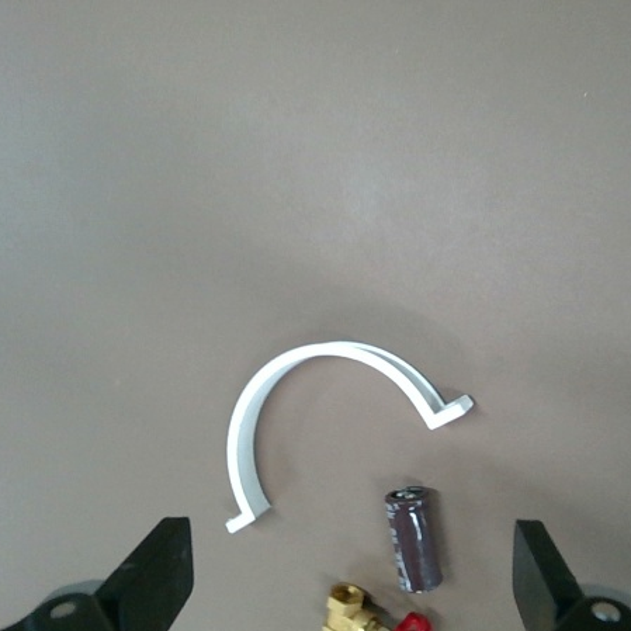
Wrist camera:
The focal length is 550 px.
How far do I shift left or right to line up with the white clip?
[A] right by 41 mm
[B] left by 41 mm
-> A
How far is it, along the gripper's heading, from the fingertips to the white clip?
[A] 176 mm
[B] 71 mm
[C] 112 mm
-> A
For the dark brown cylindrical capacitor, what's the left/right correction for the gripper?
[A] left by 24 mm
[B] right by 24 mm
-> B
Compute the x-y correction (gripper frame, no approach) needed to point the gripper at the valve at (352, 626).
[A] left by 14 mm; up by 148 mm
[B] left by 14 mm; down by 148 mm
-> B
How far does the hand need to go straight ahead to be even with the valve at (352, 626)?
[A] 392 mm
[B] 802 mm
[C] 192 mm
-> C
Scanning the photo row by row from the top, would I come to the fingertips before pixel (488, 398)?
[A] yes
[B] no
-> B
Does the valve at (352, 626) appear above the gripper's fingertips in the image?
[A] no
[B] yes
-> A
